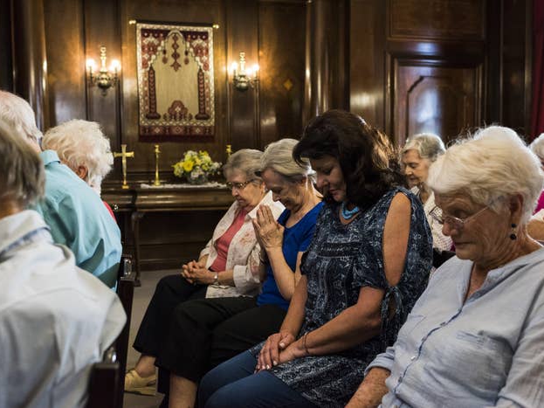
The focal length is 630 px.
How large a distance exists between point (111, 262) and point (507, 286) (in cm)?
124

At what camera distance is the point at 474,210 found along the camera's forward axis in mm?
1466

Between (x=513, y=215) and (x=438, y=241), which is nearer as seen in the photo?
(x=513, y=215)

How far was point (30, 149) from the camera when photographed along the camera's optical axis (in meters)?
1.03

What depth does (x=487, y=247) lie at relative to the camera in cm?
146

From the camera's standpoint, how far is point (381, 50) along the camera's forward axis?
6.24m

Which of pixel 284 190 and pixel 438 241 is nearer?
pixel 284 190

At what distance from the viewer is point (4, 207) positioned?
3.28 ft

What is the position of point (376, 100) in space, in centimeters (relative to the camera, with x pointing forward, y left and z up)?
(626, -104, 103)

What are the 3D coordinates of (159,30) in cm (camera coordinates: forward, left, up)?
(632, 114, 176)

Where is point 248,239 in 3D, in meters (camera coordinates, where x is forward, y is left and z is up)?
(2.96, 0.11, -0.17)

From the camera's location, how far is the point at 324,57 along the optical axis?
20.2 ft

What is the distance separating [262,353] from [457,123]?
5.15 m

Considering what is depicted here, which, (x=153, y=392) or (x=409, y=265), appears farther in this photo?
(x=153, y=392)

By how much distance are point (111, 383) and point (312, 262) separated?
1.21 metres

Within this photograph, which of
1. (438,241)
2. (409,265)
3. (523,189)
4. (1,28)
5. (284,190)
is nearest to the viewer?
(523,189)

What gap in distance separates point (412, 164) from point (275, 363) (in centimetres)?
212

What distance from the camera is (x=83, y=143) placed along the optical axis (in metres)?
2.76

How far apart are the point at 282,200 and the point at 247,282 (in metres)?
0.49

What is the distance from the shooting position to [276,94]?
673 cm

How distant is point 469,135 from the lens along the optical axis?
5.96 ft

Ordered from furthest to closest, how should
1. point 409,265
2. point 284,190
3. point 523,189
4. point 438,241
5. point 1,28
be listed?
point 1,28, point 438,241, point 284,190, point 409,265, point 523,189

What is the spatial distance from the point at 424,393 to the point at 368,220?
62cm
